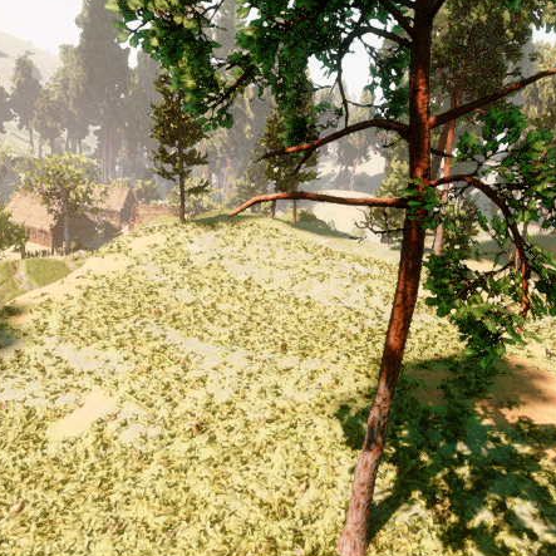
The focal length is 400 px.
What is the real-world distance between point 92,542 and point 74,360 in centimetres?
1115

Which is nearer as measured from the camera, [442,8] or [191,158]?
[191,158]

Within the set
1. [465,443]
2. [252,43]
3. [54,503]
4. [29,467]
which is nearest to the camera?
[252,43]

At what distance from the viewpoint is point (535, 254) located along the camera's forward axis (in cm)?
527

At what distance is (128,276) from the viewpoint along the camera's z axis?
105 feet

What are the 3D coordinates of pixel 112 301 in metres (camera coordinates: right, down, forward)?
(-10.66, 1.63, 27.90)

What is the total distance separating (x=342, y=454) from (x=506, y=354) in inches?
459

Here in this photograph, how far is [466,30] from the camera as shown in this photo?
36.1m

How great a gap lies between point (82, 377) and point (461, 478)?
18.5 m

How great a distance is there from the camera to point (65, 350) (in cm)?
2347

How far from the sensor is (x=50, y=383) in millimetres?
21583

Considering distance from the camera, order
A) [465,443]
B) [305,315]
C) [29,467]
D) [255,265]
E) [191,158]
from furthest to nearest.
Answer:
[191,158], [255,265], [305,315], [29,467], [465,443]

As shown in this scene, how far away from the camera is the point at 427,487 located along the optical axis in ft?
41.7

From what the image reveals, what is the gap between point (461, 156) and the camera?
557cm

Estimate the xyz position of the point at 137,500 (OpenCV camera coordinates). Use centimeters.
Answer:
(-491, 796, 1485)

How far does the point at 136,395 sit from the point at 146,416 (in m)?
1.70

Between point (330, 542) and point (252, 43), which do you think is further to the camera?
point (330, 542)

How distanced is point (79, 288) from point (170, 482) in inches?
700

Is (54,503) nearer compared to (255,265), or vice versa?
(54,503)

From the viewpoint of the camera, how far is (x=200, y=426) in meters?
17.0

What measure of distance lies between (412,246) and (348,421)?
10.6 metres

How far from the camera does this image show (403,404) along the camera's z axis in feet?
54.5

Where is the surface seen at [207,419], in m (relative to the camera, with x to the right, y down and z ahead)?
(-2.91, 6.13, 17.60)
